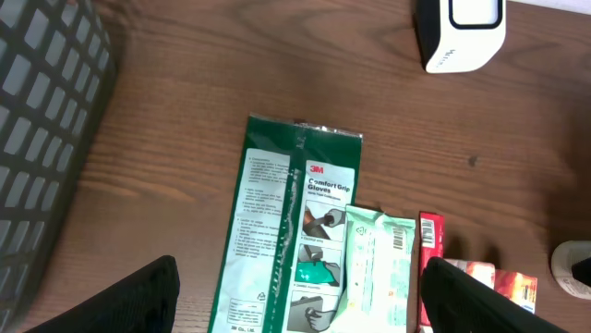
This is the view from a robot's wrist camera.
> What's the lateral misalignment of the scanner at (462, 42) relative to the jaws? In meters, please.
right by 0.199 m
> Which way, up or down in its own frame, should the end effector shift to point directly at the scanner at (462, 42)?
up
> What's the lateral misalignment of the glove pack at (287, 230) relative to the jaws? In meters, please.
left by 0.011 m
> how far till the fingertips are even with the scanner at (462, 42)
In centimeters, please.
32.0 cm
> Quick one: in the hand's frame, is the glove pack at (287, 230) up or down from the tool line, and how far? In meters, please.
down by 0.130 m
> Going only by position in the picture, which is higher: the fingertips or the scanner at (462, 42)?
the scanner at (462, 42)
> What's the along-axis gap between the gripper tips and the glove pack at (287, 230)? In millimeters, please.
188 mm
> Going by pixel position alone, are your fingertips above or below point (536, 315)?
above
